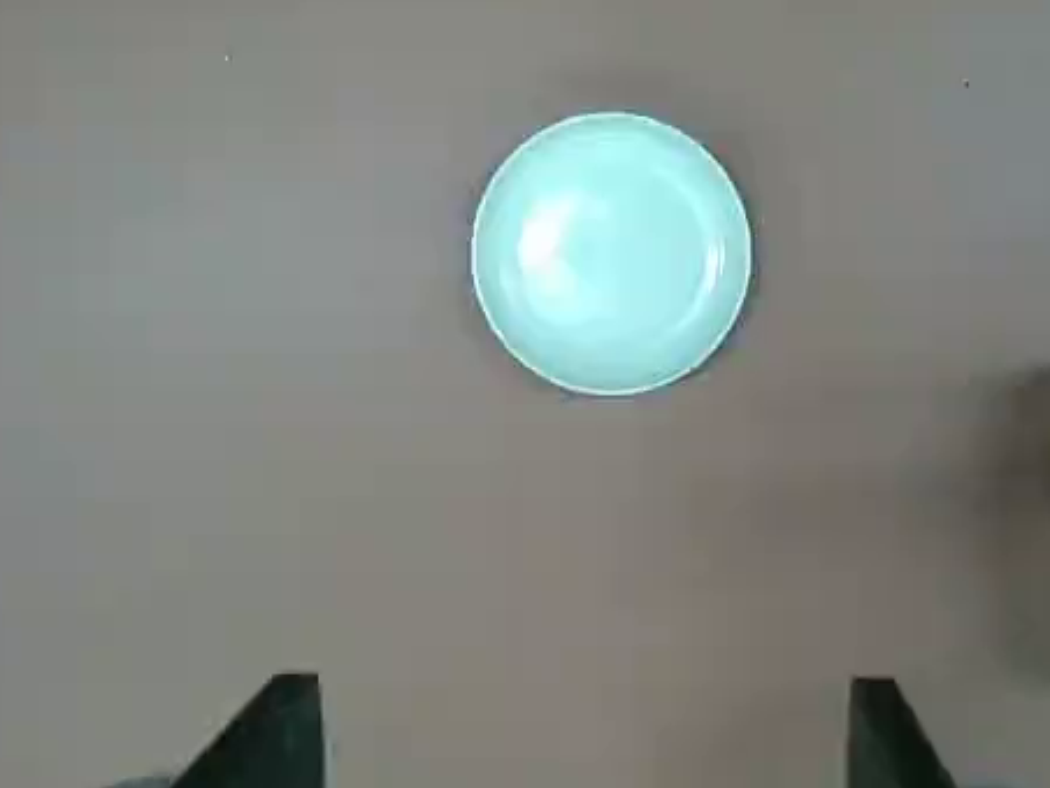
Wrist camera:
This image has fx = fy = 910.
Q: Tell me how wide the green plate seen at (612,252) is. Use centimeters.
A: Best guess: 20 centimeters.
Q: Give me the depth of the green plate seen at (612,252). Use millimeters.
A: The green plate seen at (612,252) sits about 653 millimeters away.
